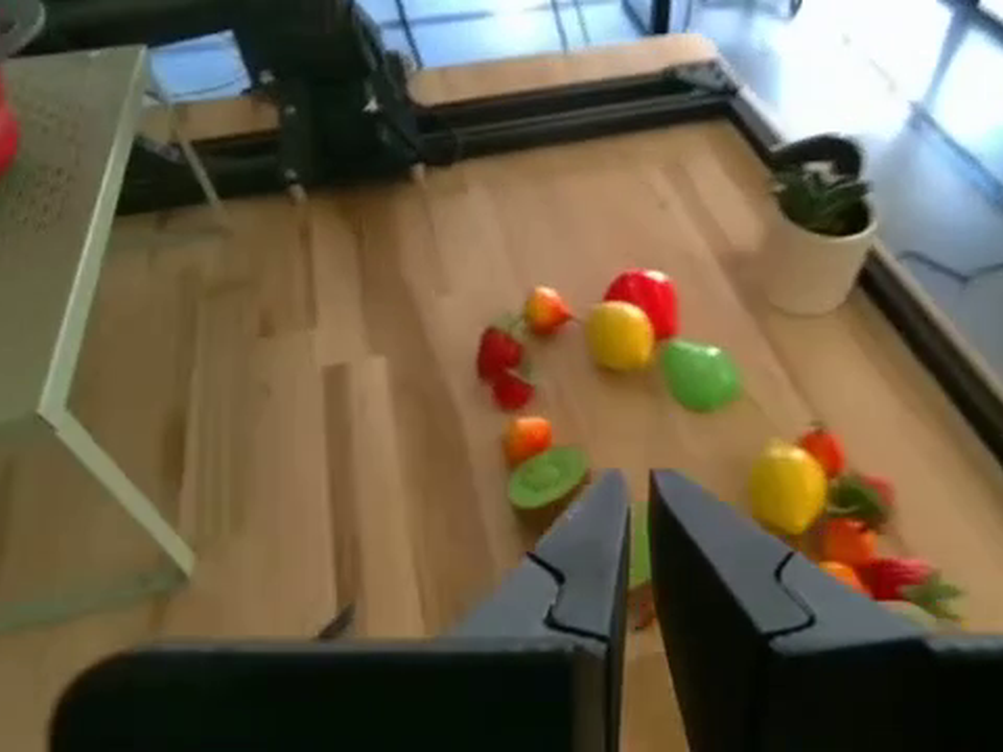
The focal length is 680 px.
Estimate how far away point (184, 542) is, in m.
0.390
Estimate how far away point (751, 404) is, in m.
0.454
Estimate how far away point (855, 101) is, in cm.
232.2
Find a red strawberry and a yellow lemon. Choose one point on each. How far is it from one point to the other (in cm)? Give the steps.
Red strawberry: at (510, 383), depth ≈ 44.6 cm
Yellow lemon: at (621, 337), depth ≈ 45.0 cm
Offset across the image ≈ 7.9 cm
Depth offset = 45.0 − 44.6 = 0.4 cm
Straight-line distance = √(offset across the image² + depth offset²) = √(7.9² + 0.4²) = 7.9 cm
